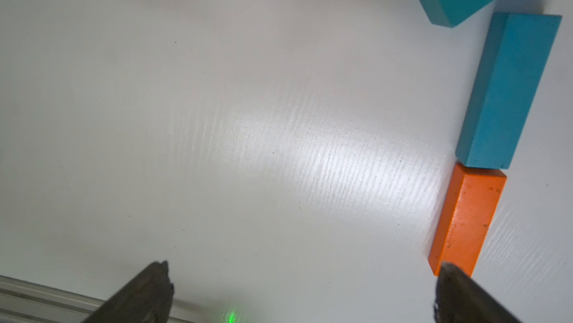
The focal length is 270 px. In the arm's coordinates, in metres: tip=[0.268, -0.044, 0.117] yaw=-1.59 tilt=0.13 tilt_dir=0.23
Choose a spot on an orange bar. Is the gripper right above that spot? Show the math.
Orange bar: pixel (475, 187)
Spot straight below the gripper: (308, 143)
Gap right in the picture ≈ 0.115 m
Gap up in the picture ≈ -0.022 m
Picture right, in the arm's axes = (cos(yaw), sin(yaw)) = (cos(-1.59), sin(-1.59)) = (-0.019, -1.000)
Picture up, in the arm's axes = (-sin(yaw), cos(yaw)) = (1.000, -0.019)
Move = gap right * picture right + gap up * picture up = 0.115 * (-0.019, -1.000) + (-0.022) * (1.000, -0.019) = (-0.024, -0.115) m
Target = tip + move = (0.268, -0.044) + (-0.024, -0.115) = (0.244, -0.159) m
Length of the move = sqrt((-0.024)^2 + (-0.115)^2) = 0.117 m
Lined up (within 0.02 m)? 0.117 >= 0.02, so no
